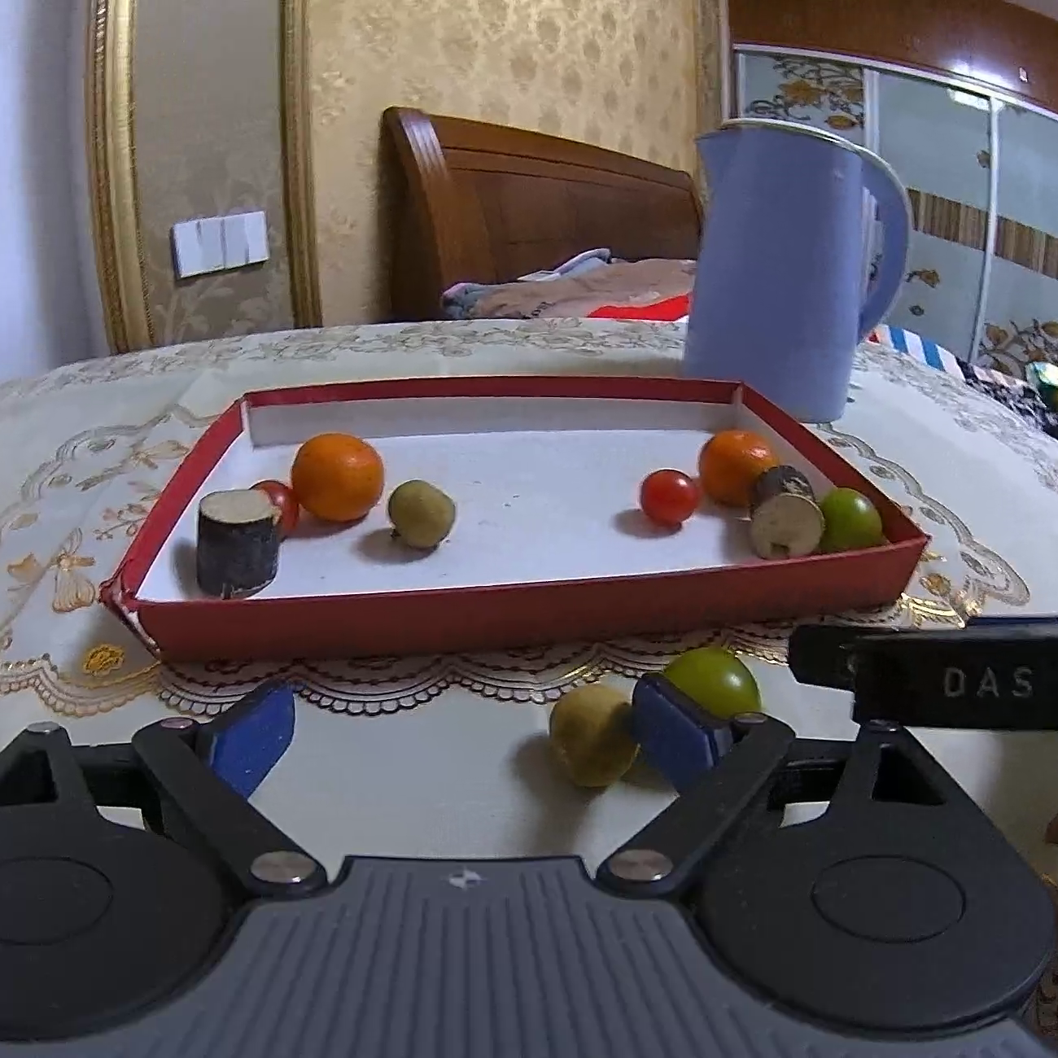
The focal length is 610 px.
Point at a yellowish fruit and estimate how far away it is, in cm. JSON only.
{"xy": [421, 513], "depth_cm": 24.9}
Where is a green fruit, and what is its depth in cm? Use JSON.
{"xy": [850, 519], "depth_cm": 23.5}
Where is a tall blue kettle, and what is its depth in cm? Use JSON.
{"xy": [787, 269], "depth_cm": 37.3}
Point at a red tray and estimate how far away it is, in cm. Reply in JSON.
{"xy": [535, 623], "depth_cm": 20.0}
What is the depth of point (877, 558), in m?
0.204
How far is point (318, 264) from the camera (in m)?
1.082
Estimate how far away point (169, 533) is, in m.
0.235
